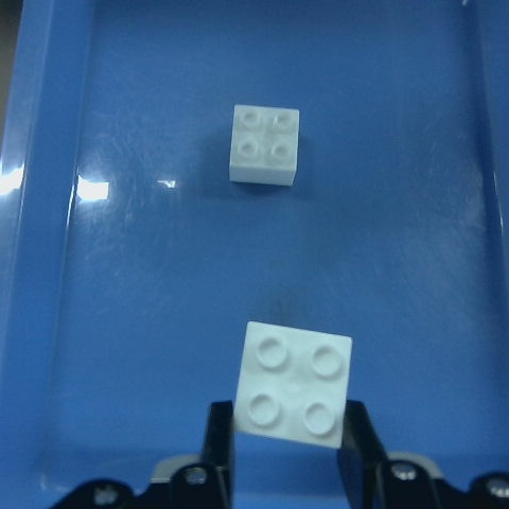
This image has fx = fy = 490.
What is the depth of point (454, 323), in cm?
23.6
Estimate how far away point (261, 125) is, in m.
0.237
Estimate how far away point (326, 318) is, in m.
0.234
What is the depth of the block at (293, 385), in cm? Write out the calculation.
True span ≈ 3.1 cm
Endpoints: (285, 438), (302, 330)
Span in pixels = √((302 − 285)² + (438 − 330)²) = 109 px
Depth = focal length × true span / span in pixels = 490 × 3.1 / 109 = 13.9 cm
